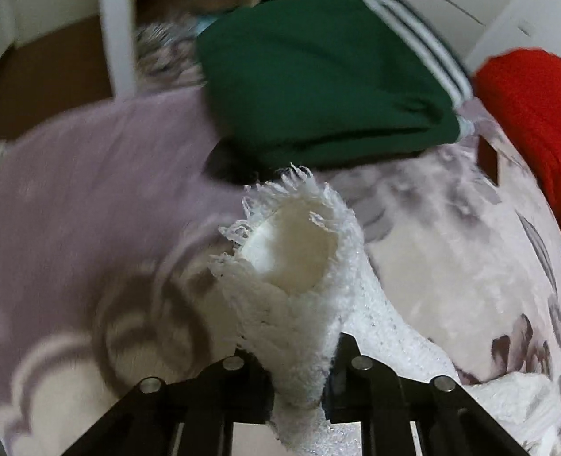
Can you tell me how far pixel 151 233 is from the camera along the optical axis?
211mm

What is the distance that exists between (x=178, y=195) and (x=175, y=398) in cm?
19.2

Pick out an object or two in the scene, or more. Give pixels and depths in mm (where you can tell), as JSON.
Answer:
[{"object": "red garment", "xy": [558, 159]}, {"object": "lilac blanket", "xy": [93, 186], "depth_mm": 214}, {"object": "white garment", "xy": [296, 257]}, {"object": "floral bedspread", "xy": [490, 248], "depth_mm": 310}]

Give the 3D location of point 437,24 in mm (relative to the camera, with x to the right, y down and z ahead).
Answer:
(687, -924, 802)

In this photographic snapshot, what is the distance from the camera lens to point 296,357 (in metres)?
0.08

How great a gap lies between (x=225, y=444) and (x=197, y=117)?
0.30 m

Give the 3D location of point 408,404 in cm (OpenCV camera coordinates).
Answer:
(3.7, 5.2, 6.1)

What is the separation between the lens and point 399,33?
0.28m

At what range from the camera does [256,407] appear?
6.5cm

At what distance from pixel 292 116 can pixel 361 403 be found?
239 millimetres

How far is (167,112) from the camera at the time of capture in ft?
0.88

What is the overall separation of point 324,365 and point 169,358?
5.91 inches

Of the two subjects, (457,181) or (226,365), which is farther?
(457,181)

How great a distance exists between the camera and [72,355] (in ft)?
0.51

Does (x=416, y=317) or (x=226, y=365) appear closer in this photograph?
(x=226, y=365)

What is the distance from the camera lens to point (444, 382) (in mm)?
63

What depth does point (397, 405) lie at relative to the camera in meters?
0.06

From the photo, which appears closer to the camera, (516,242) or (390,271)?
(390,271)
